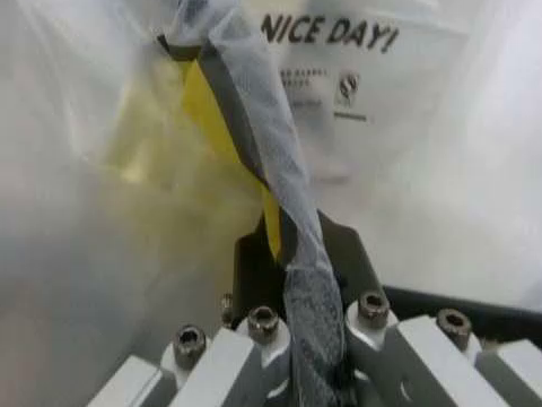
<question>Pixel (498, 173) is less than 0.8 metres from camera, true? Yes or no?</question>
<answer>Yes</answer>
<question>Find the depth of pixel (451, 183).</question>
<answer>Approximately 0.396 metres</answer>
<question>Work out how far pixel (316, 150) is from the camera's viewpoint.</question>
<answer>Approximately 0.334 metres</answer>
